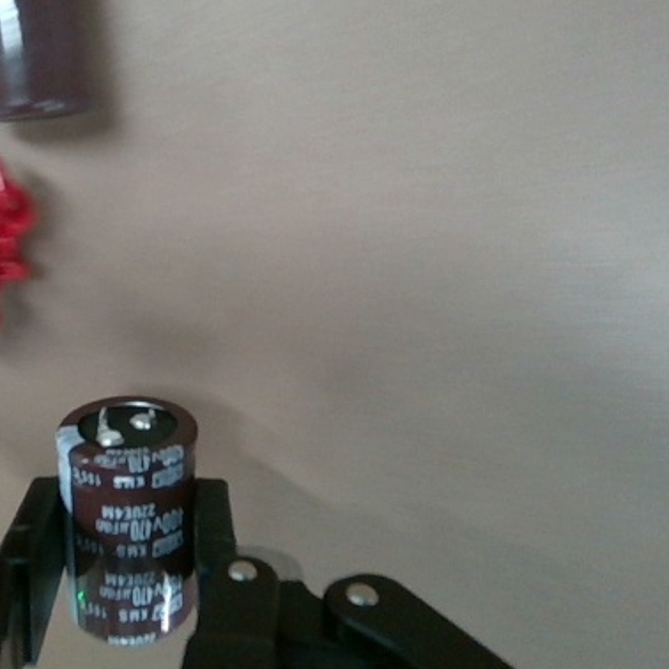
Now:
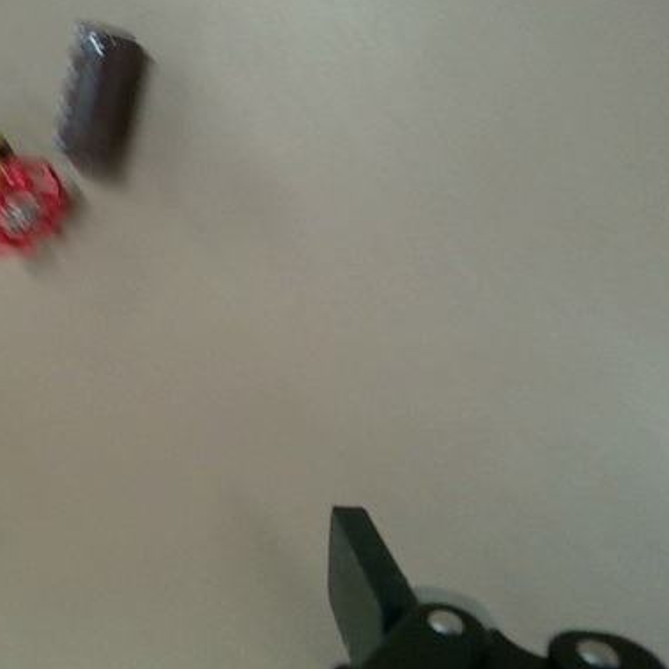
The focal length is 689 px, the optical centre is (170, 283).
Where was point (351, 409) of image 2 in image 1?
out of view
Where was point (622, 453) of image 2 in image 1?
out of view
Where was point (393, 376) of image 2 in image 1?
out of view
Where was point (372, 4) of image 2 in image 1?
out of view
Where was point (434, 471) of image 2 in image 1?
out of view
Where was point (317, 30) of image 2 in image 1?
out of view
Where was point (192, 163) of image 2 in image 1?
[245, 49]
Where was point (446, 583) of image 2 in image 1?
out of view
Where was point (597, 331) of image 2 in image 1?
out of view
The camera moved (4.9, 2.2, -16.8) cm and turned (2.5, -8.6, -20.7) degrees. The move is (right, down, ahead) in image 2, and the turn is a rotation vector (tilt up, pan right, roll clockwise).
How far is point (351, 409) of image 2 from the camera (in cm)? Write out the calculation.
Match in image 1: out of view, so can't triangulate
Depth: about 31.3 cm
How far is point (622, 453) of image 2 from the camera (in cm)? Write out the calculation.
Match in image 1: out of view, so can't triangulate
Depth: about 27.6 cm
